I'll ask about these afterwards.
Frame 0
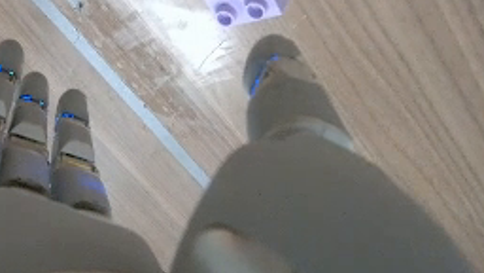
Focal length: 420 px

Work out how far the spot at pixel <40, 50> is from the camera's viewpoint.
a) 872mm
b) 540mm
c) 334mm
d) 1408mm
c
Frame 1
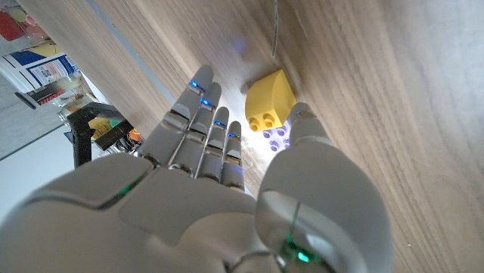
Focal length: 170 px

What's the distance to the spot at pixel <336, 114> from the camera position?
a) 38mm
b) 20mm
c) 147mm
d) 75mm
c
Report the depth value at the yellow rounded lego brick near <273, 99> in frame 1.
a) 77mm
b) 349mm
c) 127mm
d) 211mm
c
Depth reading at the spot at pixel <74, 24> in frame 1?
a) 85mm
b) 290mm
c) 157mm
b
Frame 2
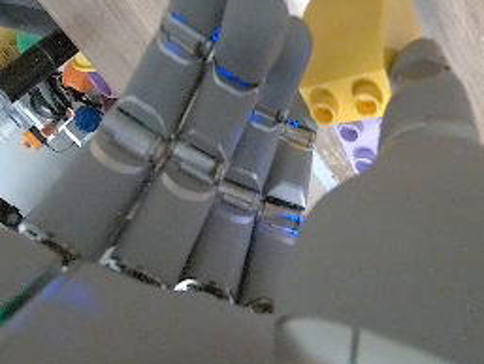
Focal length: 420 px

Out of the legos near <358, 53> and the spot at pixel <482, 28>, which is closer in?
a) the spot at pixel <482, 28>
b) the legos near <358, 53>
b
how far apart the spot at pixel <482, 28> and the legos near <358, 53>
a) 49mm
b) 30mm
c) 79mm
c
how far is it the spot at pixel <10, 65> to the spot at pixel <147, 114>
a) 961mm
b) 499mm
b
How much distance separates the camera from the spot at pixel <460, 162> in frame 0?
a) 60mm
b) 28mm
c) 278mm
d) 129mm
c
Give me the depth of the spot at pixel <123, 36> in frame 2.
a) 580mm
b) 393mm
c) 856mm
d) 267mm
b
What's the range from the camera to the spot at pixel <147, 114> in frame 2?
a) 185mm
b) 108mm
b
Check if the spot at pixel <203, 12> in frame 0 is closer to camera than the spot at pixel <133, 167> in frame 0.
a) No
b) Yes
b
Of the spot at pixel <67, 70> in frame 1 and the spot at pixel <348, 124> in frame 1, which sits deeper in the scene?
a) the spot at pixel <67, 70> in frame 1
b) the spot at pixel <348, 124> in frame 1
a
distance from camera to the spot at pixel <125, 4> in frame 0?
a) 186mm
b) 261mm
b
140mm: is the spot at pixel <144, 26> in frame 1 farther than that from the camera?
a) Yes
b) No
a
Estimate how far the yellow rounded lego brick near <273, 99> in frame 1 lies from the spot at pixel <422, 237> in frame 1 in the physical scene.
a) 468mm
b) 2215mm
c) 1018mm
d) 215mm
d
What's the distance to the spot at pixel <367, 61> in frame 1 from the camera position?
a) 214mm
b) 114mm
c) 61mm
b
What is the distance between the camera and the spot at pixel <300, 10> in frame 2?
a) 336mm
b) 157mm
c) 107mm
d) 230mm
d
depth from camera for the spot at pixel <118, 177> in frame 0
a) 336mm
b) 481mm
b
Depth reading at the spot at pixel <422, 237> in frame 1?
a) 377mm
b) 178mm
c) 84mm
b
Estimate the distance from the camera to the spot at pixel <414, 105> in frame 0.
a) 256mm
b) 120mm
a
